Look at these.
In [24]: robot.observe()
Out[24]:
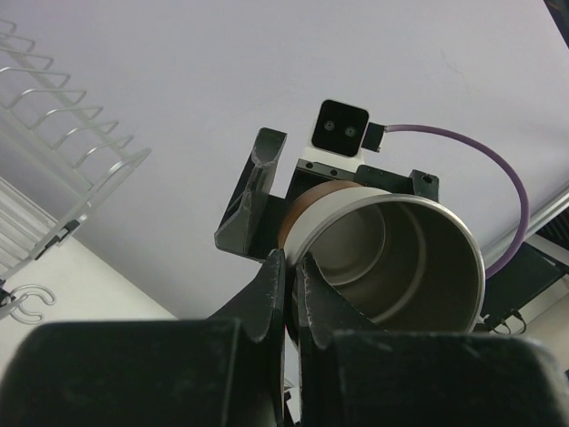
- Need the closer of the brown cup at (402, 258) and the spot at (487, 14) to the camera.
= brown cup at (402, 258)
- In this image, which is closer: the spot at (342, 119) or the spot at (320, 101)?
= spot at (342, 119)
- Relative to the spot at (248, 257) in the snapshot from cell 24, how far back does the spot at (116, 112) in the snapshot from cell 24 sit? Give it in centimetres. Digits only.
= 40.4
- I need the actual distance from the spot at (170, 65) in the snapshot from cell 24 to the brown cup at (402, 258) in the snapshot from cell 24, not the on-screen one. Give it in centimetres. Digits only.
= 58.3
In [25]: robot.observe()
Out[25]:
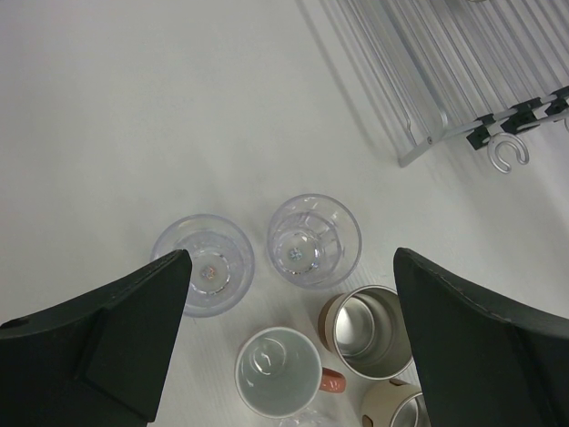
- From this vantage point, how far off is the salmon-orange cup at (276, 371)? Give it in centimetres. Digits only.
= 34.0
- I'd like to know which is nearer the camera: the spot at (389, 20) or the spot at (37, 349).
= spot at (37, 349)
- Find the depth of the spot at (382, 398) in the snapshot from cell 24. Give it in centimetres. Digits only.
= 2.9
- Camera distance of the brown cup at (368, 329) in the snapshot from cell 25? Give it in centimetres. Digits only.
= 37.8
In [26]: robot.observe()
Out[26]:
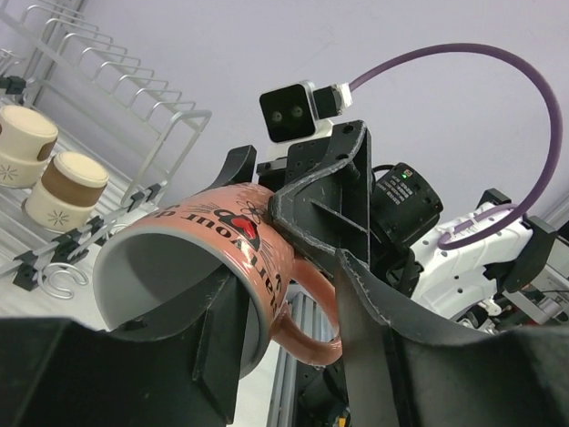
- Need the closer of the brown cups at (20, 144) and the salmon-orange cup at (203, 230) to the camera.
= salmon-orange cup
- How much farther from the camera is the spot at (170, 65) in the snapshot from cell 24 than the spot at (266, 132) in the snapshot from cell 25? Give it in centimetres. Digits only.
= 19.6
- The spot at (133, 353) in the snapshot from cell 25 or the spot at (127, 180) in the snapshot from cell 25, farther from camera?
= spot at (127, 180) in the snapshot from cell 25
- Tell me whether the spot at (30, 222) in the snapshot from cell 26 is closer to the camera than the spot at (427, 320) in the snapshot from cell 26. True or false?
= false
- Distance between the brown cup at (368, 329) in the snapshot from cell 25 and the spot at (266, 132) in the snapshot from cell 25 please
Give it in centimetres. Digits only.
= 25.0
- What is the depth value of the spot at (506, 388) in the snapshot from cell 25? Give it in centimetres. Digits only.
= 7.0
